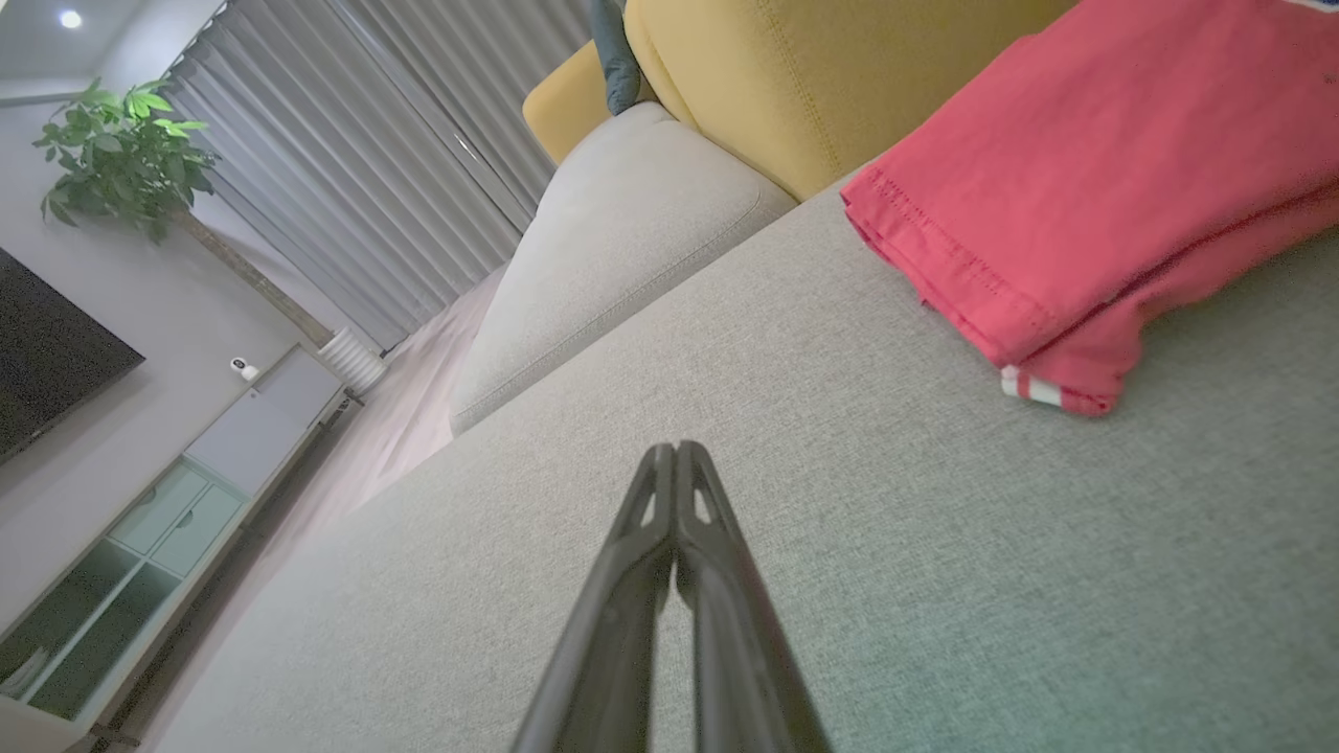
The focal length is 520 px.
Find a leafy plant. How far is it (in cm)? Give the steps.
Position in the image: (126, 158)
Edges: (119, 95), (132, 227)
Apparent size = sqrt((132 - 119)**2 + (227 - 95)**2) = 133 px
Physical size ~ 72.0 cm
Depth = focal length * physical size / apparent size = 520 * 72.0 / 133 = 281.5 cm
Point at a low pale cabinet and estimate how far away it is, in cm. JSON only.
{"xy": [158, 522], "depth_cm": 190.7}
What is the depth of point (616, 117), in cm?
227.8
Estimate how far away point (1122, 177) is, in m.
0.15
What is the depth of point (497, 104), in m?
3.31
